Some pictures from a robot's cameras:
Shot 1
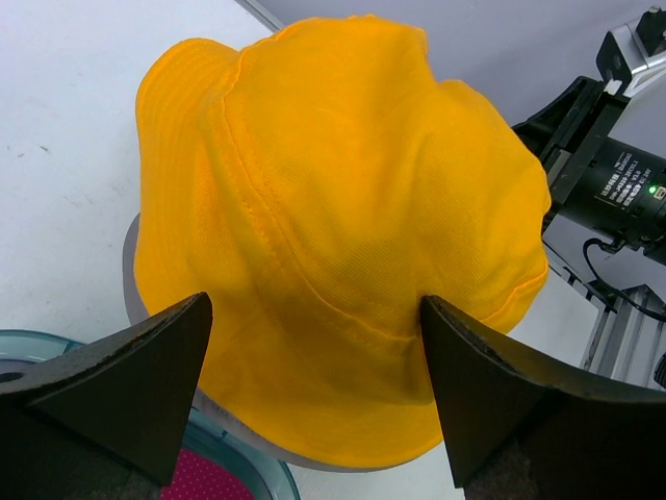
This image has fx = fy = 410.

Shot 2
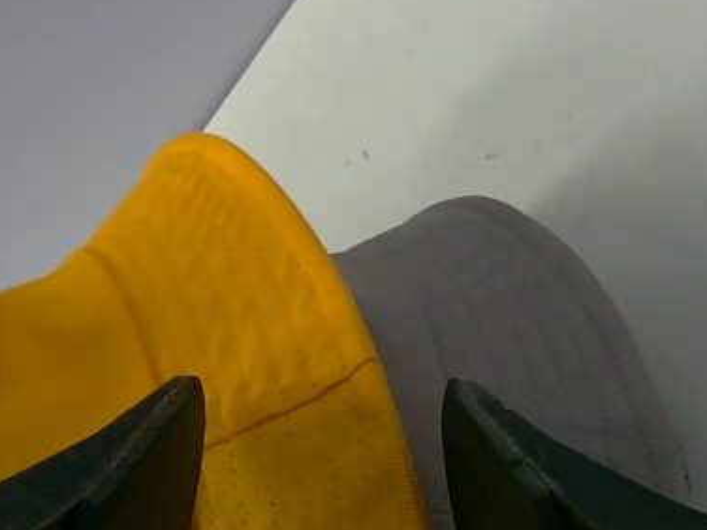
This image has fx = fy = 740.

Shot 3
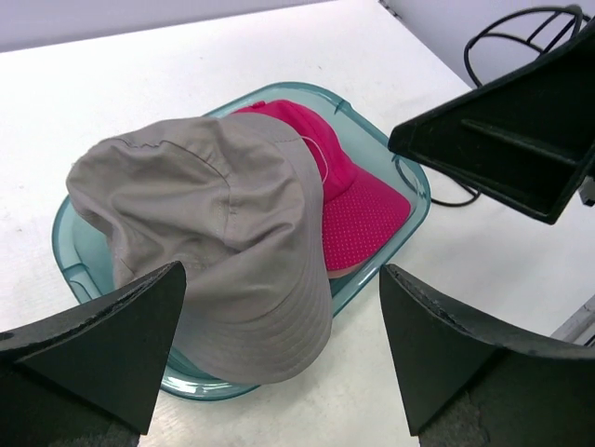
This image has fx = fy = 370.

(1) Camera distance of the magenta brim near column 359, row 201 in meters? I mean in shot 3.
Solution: 0.379 m.
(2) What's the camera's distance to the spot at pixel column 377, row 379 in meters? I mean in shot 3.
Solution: 0.380 m.
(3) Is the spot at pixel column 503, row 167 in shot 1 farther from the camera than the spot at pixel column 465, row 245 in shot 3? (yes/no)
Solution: No.
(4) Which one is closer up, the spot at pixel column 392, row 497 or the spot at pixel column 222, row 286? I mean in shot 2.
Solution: The spot at pixel column 392, row 497.
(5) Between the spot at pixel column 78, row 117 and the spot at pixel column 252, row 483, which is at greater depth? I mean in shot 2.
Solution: The spot at pixel column 78, row 117.
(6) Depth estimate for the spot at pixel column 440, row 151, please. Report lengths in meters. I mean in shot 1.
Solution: 0.130 m.
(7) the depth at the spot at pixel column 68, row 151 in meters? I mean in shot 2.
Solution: 0.648 m.
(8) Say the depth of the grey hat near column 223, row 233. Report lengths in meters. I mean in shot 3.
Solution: 0.252 m.
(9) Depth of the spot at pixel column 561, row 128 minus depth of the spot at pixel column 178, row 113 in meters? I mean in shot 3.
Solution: -0.367 m.
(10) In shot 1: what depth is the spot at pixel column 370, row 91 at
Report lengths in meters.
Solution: 0.141 m.
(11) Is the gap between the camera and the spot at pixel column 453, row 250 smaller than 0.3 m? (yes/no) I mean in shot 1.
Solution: Yes.
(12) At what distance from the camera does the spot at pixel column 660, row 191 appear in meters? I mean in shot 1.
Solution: 0.231 m.
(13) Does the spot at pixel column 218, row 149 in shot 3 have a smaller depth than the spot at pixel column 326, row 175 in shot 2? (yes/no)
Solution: Yes.
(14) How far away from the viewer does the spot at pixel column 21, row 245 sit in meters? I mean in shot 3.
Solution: 0.377 m.
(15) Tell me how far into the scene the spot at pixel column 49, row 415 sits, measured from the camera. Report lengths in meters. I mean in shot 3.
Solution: 0.068 m.
